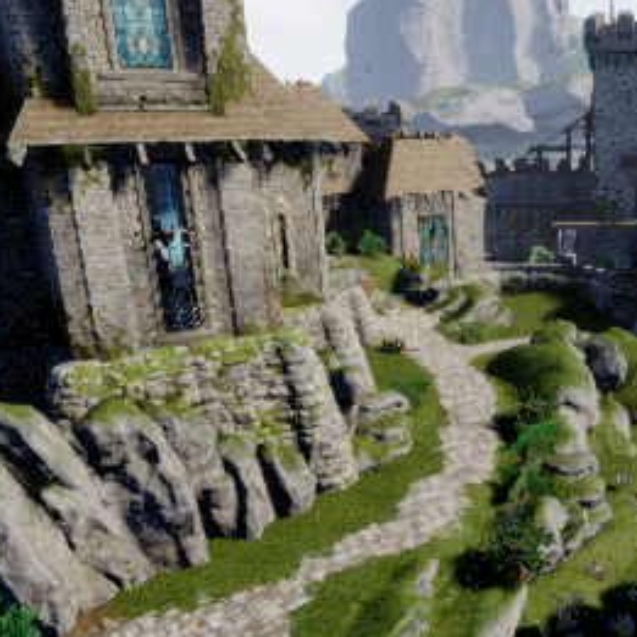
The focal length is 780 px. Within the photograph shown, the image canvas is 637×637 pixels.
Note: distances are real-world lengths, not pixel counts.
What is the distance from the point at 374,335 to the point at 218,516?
1632cm

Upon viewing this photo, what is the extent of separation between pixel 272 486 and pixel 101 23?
515 inches

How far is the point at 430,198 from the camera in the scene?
47.5 meters

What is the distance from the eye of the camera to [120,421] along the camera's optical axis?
2149cm

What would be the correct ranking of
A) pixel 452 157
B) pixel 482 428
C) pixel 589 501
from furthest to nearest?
pixel 452 157, pixel 482 428, pixel 589 501

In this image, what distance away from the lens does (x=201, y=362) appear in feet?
78.0

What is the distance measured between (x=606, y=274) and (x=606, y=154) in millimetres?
24733

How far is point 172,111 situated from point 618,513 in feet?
60.5

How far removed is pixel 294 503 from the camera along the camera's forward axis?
2336 centimetres

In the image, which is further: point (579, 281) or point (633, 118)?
point (633, 118)

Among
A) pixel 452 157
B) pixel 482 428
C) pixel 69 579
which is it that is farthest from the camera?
pixel 452 157

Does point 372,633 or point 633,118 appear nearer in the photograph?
point 372,633

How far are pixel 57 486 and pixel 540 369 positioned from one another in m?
19.3

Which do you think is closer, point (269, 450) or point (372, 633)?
point (372, 633)

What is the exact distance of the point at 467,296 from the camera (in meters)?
43.2

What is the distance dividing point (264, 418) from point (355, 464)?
344 cm

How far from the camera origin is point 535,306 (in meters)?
49.4

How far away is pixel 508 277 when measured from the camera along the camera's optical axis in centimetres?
5213

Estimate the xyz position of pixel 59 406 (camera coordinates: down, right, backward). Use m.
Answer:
(2.42, -6.47, -22.09)

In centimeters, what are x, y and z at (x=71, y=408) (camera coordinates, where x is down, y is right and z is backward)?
(248, -617, -2203)

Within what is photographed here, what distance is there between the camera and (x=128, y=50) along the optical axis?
22.4 metres

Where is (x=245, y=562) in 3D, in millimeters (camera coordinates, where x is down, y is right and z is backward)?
(6621, -1824, -21331)

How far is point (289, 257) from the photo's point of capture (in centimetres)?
2813
